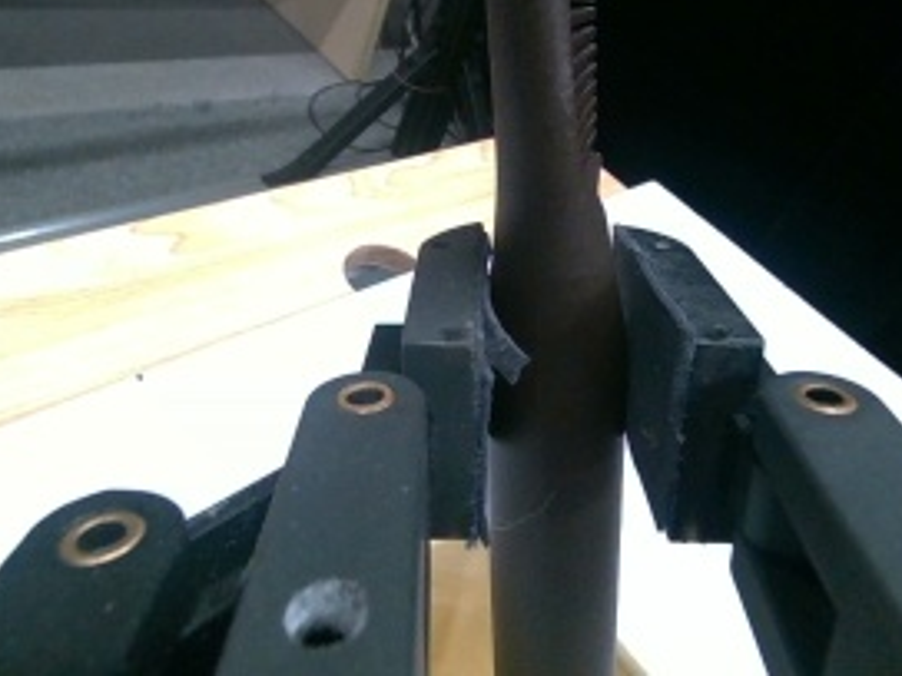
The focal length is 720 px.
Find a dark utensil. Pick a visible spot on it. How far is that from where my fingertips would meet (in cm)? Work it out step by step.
Where the fingertips would meet: pixel (538, 291), depth ~ 11.2 cm
Dark utensil: pixel (538, 94), depth ~ 8.7 cm
Ahead = object depth - fingertip depth = 8.7 - 11.2 = -2.5 cm
Right of the fingertips ~ -0.2 cm
Down from the fingertips ~ -2.4 cm
Distance = sqrt(ahead**2 + right**2 + down**2) = sqrt((-2.5)**2 + (-0.2)**2 + (-2.4)**2) = 3.5 cm
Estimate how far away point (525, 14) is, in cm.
8.5
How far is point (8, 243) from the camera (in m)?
1.145
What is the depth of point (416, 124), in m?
1.566
